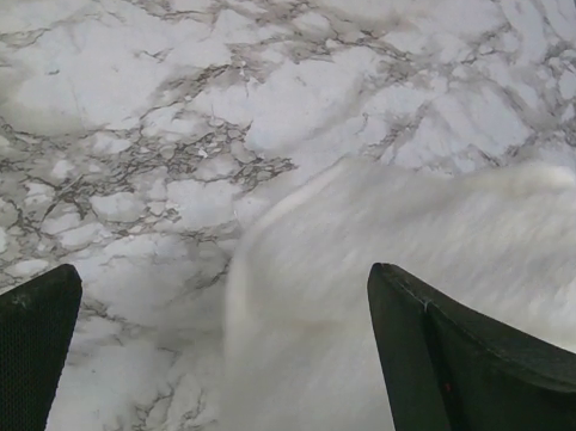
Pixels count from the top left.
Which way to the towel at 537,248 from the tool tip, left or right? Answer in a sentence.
Relative to my fingers, the towel at 537,248 is on my right.

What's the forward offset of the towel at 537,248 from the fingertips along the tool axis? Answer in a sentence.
The approach-axis offset between the TCP and the towel at 537,248 is 5.4 cm.

